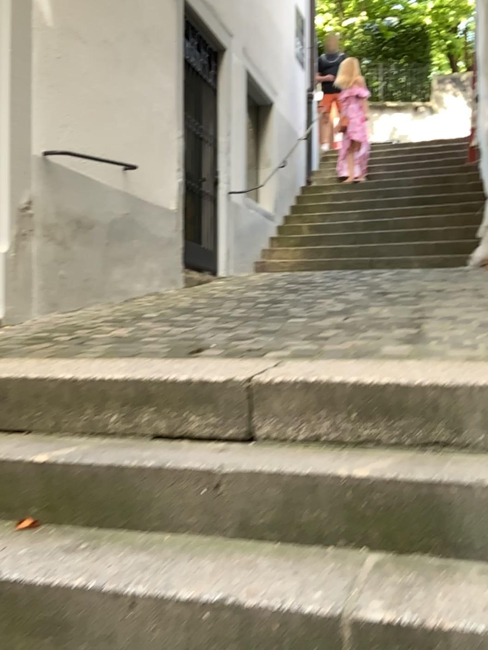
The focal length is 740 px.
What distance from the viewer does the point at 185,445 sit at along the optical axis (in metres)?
1.82

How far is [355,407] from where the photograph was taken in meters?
1.81

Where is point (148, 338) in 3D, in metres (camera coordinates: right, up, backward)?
(-0.38, -0.05, -2.90)

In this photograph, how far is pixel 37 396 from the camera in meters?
2.12

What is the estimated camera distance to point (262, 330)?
2.84 metres

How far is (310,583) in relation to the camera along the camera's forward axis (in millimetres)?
1387

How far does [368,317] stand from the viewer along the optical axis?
3.06 metres

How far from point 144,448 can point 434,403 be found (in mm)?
705

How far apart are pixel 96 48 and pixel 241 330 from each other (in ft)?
8.48

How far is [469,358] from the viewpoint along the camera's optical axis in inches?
78.2

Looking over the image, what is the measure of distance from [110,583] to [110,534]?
0.87ft

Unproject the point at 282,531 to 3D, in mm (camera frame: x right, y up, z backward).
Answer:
(84, -449, -1607)

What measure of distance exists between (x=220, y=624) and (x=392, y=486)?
45 cm

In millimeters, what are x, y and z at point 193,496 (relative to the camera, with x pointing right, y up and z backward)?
(-115, -387, -1667)

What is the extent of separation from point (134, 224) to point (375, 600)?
399 centimetres

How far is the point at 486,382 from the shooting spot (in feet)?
5.64

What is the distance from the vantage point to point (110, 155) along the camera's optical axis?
4.70m
